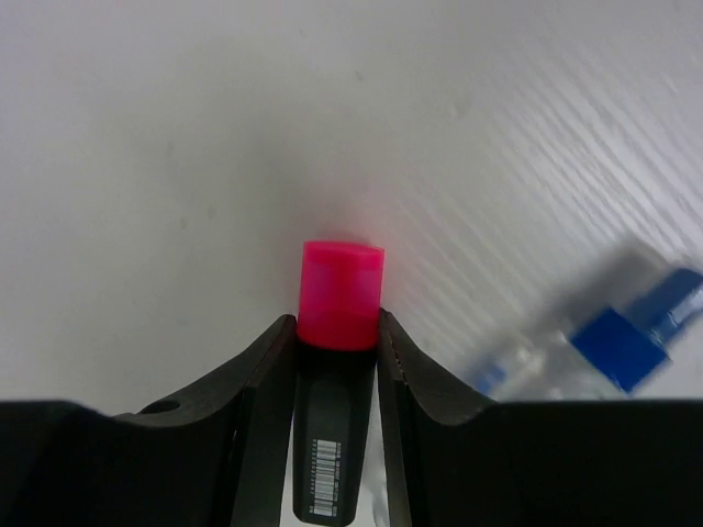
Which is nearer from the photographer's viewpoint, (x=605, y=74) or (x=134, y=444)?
(x=134, y=444)

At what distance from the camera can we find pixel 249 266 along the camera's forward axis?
15.6 centimetres

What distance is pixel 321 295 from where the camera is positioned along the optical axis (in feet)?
0.435

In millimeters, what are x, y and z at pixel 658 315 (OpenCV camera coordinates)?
(85, 14, 120)

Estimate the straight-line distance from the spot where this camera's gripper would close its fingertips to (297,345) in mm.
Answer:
29

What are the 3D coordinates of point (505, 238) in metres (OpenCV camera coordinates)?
(0.049, -0.009, 0.141)

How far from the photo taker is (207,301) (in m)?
0.163

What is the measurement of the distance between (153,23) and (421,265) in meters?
0.119

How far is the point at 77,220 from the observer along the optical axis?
162 mm

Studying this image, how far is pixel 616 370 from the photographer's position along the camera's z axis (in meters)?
0.122

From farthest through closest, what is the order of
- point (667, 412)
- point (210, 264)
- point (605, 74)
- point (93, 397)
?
point (93, 397), point (210, 264), point (605, 74), point (667, 412)

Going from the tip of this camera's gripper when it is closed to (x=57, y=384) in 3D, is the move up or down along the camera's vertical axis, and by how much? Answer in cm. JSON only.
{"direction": "down", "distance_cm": 3.1}

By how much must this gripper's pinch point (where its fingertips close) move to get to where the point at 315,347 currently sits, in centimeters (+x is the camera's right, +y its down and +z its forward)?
(-0.6, 0.6, -1.6)

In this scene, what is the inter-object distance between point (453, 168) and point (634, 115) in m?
0.054

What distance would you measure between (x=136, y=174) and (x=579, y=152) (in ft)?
0.486

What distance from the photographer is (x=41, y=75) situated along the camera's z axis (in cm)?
15.0

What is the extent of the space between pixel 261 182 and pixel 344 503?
4.35 inches

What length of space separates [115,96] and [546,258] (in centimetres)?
15.5

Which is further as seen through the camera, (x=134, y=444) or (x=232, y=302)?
(x=232, y=302)

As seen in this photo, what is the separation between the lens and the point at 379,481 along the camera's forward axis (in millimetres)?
171

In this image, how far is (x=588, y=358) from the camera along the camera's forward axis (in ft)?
0.412

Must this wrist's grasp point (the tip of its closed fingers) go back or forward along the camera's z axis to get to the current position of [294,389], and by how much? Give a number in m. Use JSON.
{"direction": "back", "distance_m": 0.033}

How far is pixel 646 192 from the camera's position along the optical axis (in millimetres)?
131

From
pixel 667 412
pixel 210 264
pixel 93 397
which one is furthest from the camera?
pixel 93 397

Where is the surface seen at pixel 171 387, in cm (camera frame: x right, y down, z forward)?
(-7.3, 4.9, 17.4)
